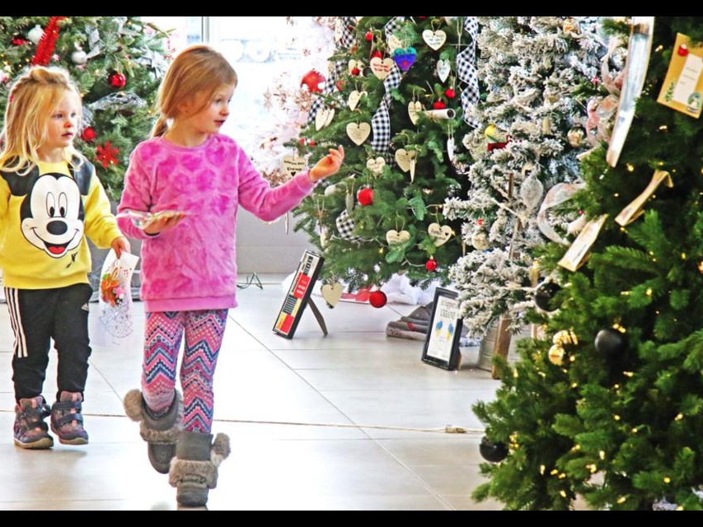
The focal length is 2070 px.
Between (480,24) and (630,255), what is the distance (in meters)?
6.01

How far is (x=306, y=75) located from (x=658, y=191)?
7356mm

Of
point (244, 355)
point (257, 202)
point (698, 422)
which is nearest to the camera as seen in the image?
point (698, 422)

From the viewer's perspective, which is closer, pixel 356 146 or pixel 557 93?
pixel 557 93

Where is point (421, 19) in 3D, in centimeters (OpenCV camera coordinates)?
(38, -133, 1123)

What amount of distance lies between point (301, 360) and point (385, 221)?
0.90 m

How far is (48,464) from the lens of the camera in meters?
7.22

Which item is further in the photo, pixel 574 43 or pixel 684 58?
pixel 574 43

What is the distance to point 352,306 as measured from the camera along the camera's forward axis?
46.4ft

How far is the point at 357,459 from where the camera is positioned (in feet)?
24.3

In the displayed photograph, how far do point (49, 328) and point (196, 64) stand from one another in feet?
5.25

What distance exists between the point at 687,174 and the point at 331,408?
150 inches

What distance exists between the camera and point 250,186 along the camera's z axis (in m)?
6.84

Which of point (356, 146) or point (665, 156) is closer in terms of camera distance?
point (665, 156)

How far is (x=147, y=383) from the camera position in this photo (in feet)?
21.8

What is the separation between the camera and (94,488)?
6664 millimetres

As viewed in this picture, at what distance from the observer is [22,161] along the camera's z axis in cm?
770

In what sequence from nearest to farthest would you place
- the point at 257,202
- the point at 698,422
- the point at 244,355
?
the point at 698,422 < the point at 257,202 < the point at 244,355

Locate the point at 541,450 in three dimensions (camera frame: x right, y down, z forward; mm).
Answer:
(496, 491, 5418)

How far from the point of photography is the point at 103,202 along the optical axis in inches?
317

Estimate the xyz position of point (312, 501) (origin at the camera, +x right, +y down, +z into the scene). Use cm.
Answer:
(-12, 75, 648)

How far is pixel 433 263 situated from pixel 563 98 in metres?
2.00

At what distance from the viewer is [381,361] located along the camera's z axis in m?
10.8
